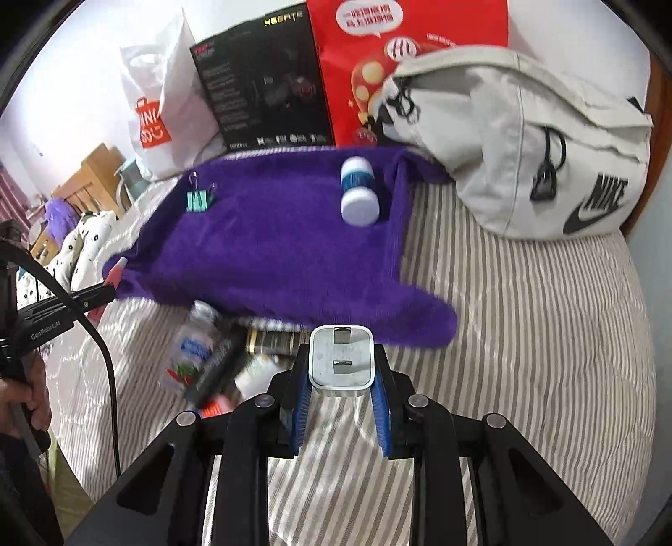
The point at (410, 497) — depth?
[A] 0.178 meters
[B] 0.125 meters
B

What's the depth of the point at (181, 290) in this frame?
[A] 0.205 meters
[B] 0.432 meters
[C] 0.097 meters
A

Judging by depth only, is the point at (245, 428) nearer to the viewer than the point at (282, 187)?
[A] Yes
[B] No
A

